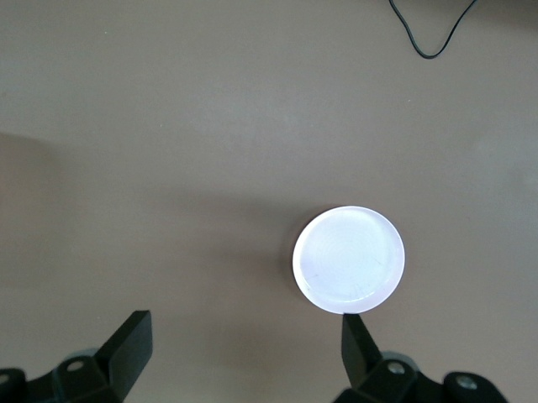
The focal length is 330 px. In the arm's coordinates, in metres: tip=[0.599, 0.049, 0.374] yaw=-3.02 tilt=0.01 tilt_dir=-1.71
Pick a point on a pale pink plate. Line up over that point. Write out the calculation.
Pale pink plate: pixel (350, 258)
Where the gripper would land: (262, 213)
Error right in the picture ≈ 0.147 m
Error up in the picture ≈ -0.078 m
Picture right, in the arm's axes = (cos(yaw), sin(yaw)) = (cos(-3.02), sin(-3.02)) = (-0.993, -0.121)
Picture up, in the arm's axes = (-sin(yaw), cos(yaw)) = (0.121, -0.993)
Move = error right × picture right + error up × picture up = 0.147 × (-0.993, -0.121) + (-0.078) × (0.121, -0.993) = (-0.155, 0.060) m
Goal = tip + move = (0.599, 0.049) + (-0.155, 0.060) = (0.444, 0.109) m
Length of the move = √((-0.155)² + 0.060²) = 0.166 m
Lined up already (within 0.02 m)? 0.166 ≥ 0.02, so no
